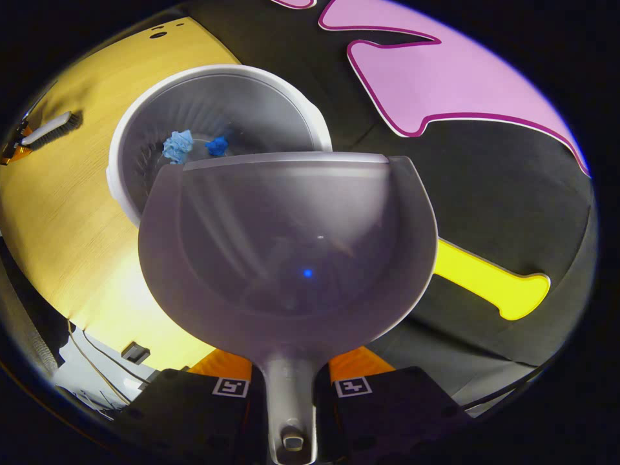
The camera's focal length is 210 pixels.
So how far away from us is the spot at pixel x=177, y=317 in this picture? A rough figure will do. 0.09 m
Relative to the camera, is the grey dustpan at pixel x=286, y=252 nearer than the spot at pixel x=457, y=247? Yes
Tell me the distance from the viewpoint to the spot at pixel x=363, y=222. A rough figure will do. 0.16 m
